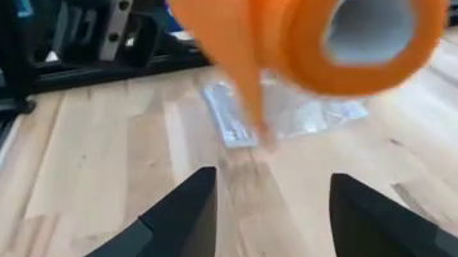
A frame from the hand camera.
With the gripper at the image centre, which of its sides is more likely to bump the pale hollow core, right or left?

right

Turning the picture 90 degrees clockwise into portrait, which half would hold the pale hollow core, the top or bottom?

bottom

